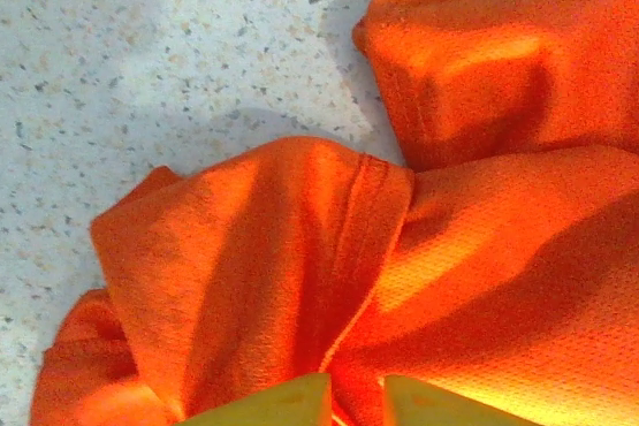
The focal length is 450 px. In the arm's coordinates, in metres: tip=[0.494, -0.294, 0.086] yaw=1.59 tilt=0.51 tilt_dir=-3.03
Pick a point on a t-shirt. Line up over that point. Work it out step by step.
T-shirt: at (465, 282)
Spot straight below the gripper: (362, 364)
Offset right in the image ≈ 0.027 m
Offset up in the image ≈ 0.022 m
Image right, in the arm's axes = (cos(yaw), sin(yaw)) = (cos(1.59), sin(1.59)) = (-0.019, 1.000)
Image up, in the arm's axes = (-sin(yaw), cos(yaw)) = (-1.000, -0.019)
Move = offset right × image right + offset up × image up = 0.027 × (-0.019, 1.000) + 0.022 × (-1.000, -0.019) = (-0.023, 0.027) m
Goal = tip + move = (0.494, -0.294) + (-0.023, 0.027) = (0.471, -0.267) m
Length of the move = √((-0.023)² + 0.027²) = 0.035 m
Lined up before moving (within 0.02 m)? 0.035 ≥ 0.02, so no
